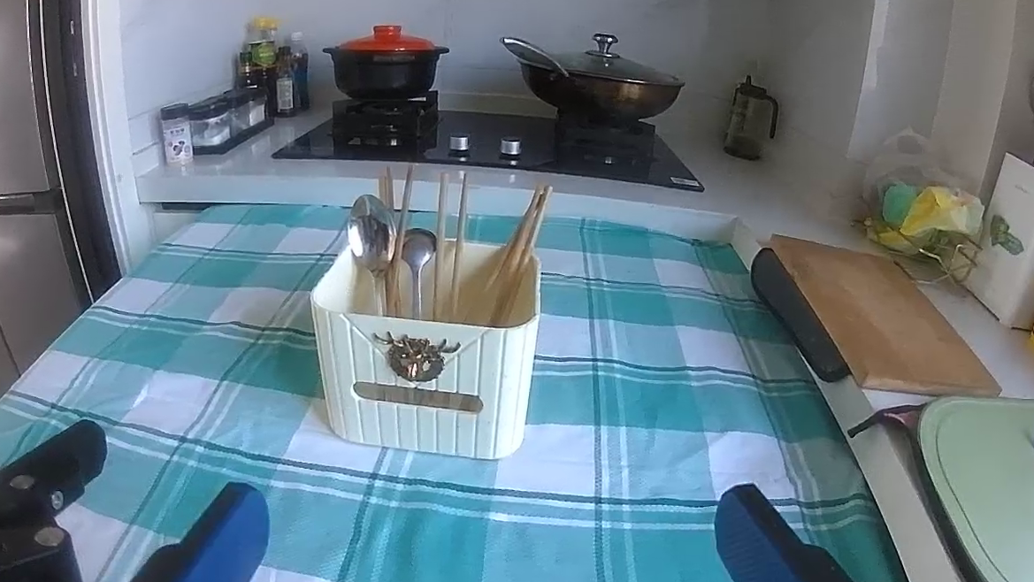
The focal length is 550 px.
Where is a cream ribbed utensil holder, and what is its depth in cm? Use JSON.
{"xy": [430, 372], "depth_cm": 37.4}
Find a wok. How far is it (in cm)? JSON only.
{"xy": [596, 80], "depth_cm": 84.3}
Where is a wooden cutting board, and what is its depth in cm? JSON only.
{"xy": [870, 319], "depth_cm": 48.7}
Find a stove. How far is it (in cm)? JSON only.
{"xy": [490, 147], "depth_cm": 95.6}
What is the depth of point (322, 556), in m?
0.332
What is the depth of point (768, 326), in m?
0.614
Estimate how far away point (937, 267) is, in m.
0.677
